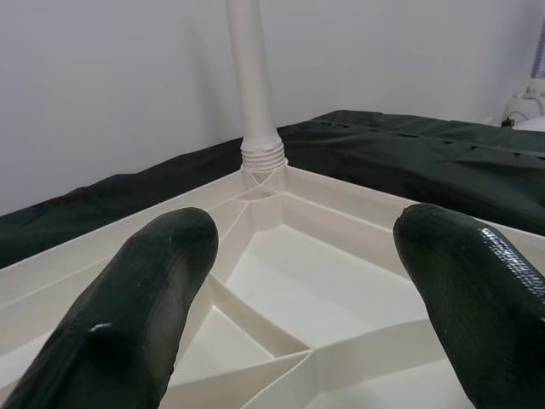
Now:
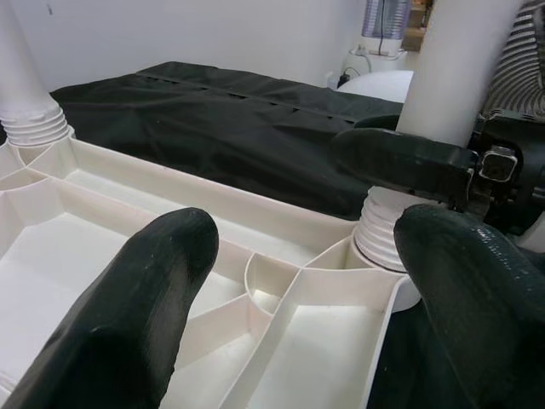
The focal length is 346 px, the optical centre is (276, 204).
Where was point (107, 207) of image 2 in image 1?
[320, 219]
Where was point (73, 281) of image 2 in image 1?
[300, 274]
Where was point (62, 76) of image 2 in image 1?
hidden
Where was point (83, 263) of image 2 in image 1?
[304, 262]
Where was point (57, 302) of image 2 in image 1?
[291, 287]
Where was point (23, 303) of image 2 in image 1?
[267, 284]
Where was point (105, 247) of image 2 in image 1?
[319, 251]
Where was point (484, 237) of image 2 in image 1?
on the gripper
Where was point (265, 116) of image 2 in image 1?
[444, 152]
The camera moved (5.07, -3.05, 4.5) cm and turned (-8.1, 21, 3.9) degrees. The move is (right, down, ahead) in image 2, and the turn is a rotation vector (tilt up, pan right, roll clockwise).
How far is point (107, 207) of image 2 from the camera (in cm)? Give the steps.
Match in image 1: (320, 219)
Lens distortion: small
Corrected for the turn = (320, 219) rotated by (8.1, -21, -3.9) degrees = (190, 171)
Shift in x = 190 - 107 = 83 px
Pixels from centre = 190 - 276 = -86 px
Depth = (focal length · move right - pixels from centre · move ahead) / shift = (346 · 5.07 - (-86) · 4.5) / 83 = (1754.22 - (-387)) / 83 = 2141.22 / 83 = 25.8 cm
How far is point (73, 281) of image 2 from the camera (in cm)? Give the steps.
Match in image 1: (300, 274)
Lens distortion: small
Corrected for the turn = (300, 274) rotated by (8.1, -21, -3.9) degrees = (174, 228)
Shift in x = 174 - 73 = 101 px
Pixels from centre = 174 - 276 = -102 px
Depth = (focal length · move right - pixels from centre · move ahead) / shift = (346 · 5.07 - (-102) · 4.5) / 101 = (1754.22 - (-459)) / 101 = 2213.22 / 101 = 21.9 cm
